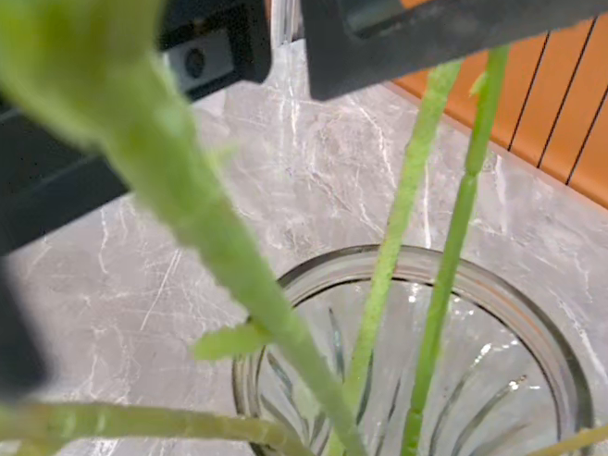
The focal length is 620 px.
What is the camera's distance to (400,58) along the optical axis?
0.380ft

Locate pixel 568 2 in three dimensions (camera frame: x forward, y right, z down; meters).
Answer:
(0.091, 0.036, -0.028)

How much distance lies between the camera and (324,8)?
125 millimetres

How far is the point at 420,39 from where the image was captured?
111 mm

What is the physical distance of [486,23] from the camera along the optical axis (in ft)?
0.332

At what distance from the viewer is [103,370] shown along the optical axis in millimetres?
422

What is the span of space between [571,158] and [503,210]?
0.387 feet

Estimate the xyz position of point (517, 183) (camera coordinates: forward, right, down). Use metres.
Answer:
(0.628, 0.209, -0.037)

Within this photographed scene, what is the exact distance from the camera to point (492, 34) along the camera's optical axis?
0.101 m

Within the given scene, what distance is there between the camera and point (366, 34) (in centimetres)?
12.1

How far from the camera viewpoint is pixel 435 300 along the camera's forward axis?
185mm

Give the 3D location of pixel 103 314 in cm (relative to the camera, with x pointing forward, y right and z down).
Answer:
(46.1, -15.1, 6.3)

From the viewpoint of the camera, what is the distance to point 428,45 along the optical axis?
11.0cm
